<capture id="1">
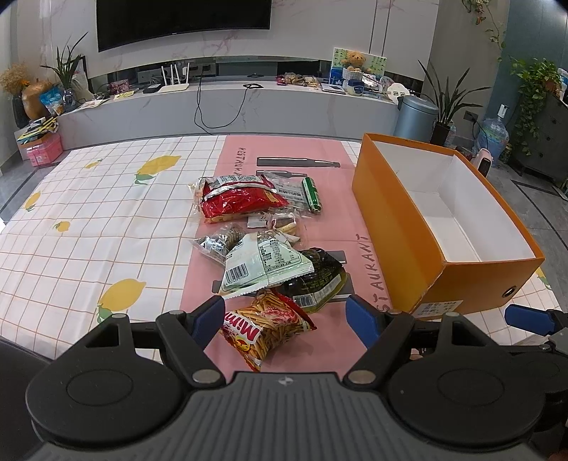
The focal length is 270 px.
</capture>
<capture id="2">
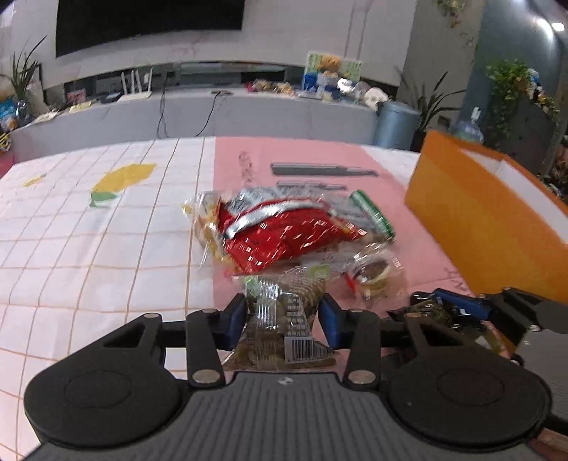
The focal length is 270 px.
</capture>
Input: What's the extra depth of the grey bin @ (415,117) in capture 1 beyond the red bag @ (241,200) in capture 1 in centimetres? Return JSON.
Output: {"estimate_cm": 96.8}
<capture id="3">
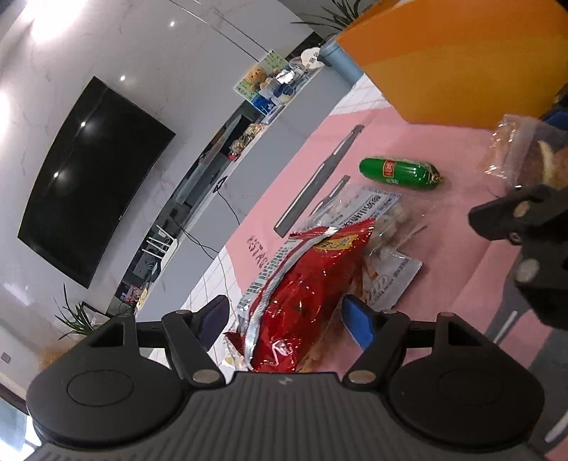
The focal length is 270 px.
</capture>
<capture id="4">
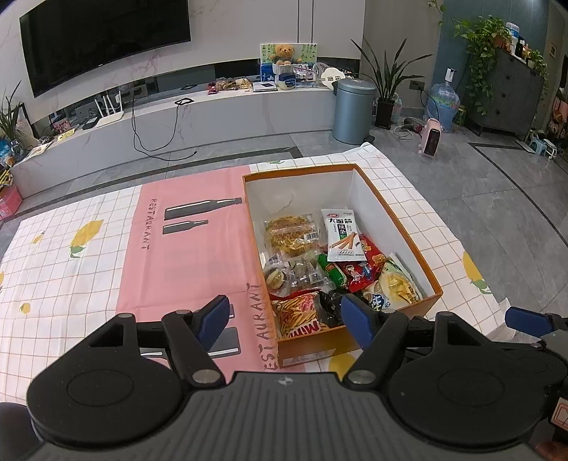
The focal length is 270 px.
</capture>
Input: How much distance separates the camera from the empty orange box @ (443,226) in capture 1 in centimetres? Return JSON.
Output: {"estimate_cm": 41.4}
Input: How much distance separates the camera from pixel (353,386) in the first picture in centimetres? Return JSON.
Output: {"estimate_cm": 5.6}
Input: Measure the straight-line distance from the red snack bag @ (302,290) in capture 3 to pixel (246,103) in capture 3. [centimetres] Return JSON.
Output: {"estimate_cm": 164.7}
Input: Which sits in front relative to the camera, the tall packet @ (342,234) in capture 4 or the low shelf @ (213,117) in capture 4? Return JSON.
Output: {"estimate": "tall packet"}
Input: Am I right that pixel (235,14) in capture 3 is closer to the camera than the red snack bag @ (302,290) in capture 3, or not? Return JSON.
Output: {"estimate": false}
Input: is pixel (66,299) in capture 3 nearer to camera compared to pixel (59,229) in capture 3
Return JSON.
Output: {"estimate": false}
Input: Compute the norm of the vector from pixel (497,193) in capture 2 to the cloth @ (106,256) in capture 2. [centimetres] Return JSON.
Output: {"estimate_cm": 38.0}
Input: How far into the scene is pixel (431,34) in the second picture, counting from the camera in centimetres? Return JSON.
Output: {"estimate_cm": 130.8}
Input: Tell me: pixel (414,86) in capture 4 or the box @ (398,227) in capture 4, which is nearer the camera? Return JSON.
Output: {"estimate": "box @ (398,227) in capture 4"}
